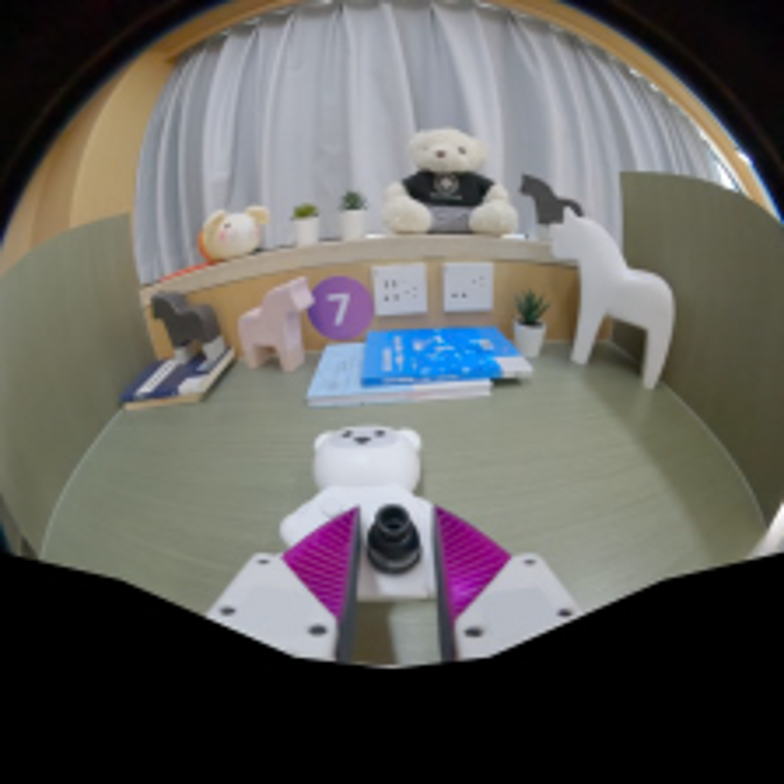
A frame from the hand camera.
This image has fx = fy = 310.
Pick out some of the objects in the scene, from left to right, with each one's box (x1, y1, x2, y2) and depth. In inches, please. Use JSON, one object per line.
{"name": "dark blue book", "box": [119, 350, 234, 410], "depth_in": 17.2}
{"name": "dark gray horse figurine", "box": [150, 290, 220, 346], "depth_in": 17.4}
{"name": "cream plush toy", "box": [200, 206, 270, 262], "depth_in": 18.7}
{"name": "pink horse figurine", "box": [238, 276, 315, 371], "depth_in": 17.8}
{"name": "white teddy bear", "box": [280, 427, 434, 602], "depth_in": 8.7}
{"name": "small potted plant", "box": [290, 203, 318, 245], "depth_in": 21.4}
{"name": "purple round sign", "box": [308, 276, 374, 340], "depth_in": 20.2}
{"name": "light blue book", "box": [308, 343, 490, 406], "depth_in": 17.1}
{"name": "small potted plant", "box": [340, 192, 368, 242], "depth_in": 20.0}
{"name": "blue book", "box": [360, 326, 532, 385], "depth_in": 17.7}
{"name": "white wall socket", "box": [371, 262, 427, 315], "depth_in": 19.5}
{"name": "cream plush toy", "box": [382, 130, 518, 234], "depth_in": 18.8}
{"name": "white wall socket", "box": [441, 262, 494, 312], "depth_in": 19.3}
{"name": "small potted plant", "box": [514, 290, 550, 357], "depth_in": 18.4}
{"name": "dark gray horse figurine", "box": [522, 175, 584, 224], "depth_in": 18.7}
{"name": "white horse figurine", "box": [550, 210, 676, 388], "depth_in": 14.4}

